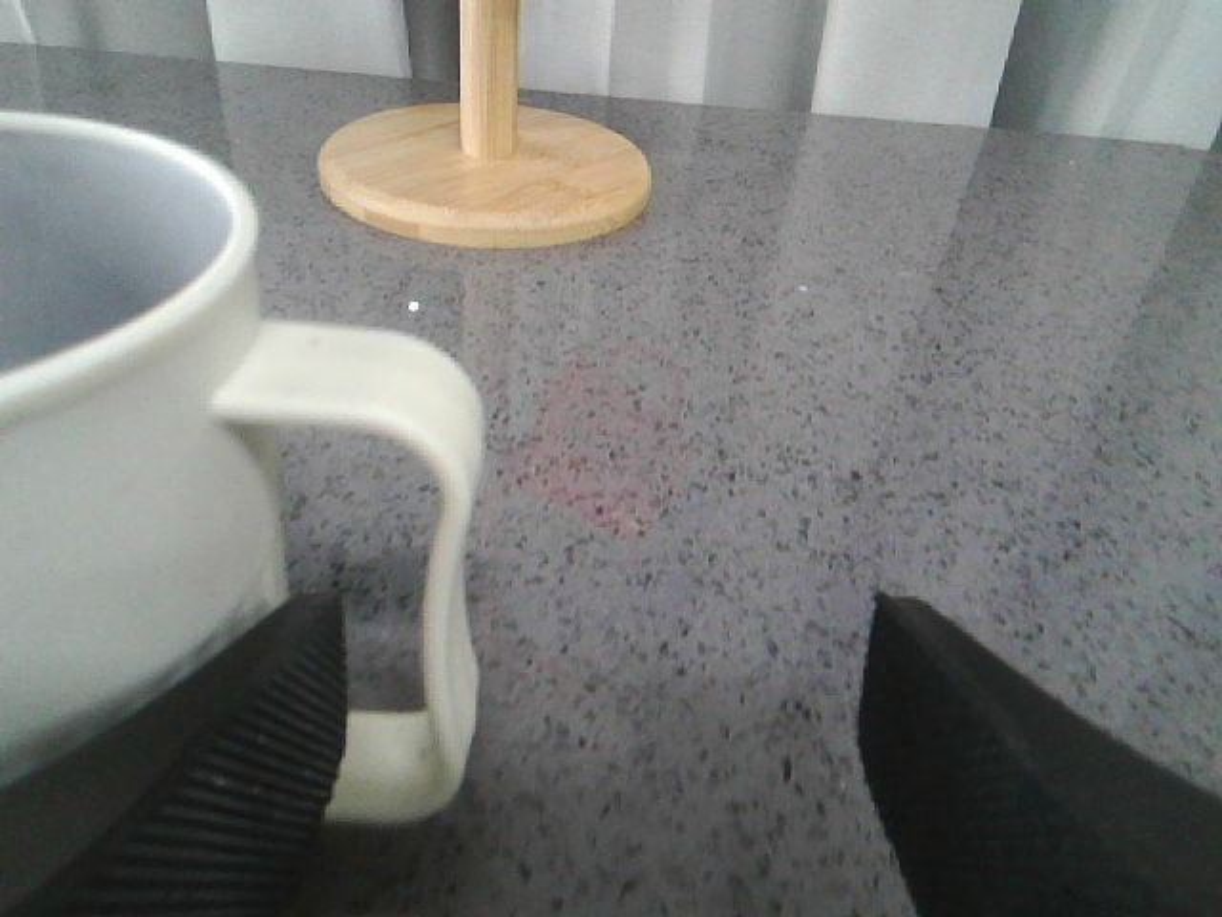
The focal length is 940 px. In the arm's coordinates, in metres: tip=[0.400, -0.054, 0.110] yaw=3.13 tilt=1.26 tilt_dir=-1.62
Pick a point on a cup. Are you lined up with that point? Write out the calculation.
Cup: at (149, 383)
Going straight down, the gripper lands at: (604, 886)
Error right in the picture ~ -0.048 m
Error up in the picture ~ 0.000 m
Picture right, in the arm's axes = (cos(yaw), sin(yaw)) = (cos(3.13), sin(3.13)) = (-1.000, 0.012)
Picture up, in the arm's axes = (-sin(yaw), cos(yaw)) = (-0.012, -1.000)
Move = error right * picture right + error up * picture up = -0.048 * (-1.000, 0.012) + 0.000 * (-0.012, -1.000) = (0.048, -0.001) m
New position = tip + move = (0.400, -0.054) + (0.048, -0.001) = (0.448, -0.055) m
Distance to move = sqrt(0.048**2 + (-0.001)**2) = 0.048 m
Lined up (within 0.02 m)? 0.048 >= 0.02, so no
